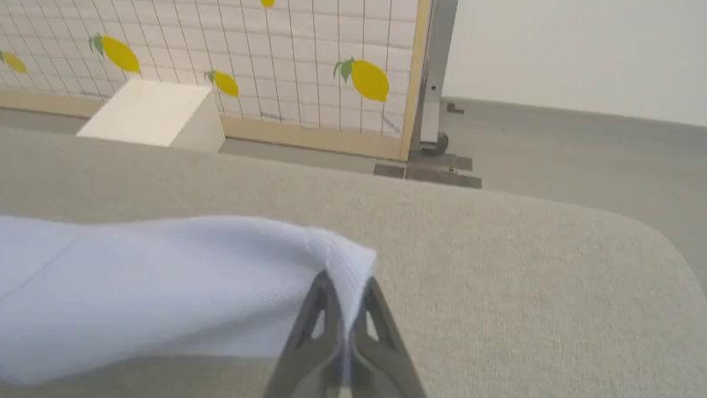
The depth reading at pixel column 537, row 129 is 1.168 m.
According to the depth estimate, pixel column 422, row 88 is 1.106 m from the camera.
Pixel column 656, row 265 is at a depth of 0.442 m.
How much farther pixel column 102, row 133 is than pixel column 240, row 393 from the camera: 0.595 m.
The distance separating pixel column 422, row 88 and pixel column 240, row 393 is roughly 0.928 m.
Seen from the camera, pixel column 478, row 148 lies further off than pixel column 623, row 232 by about 0.647 m.
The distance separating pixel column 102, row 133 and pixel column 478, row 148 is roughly 0.876 m.
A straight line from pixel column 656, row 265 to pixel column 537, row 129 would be 0.784 m long.
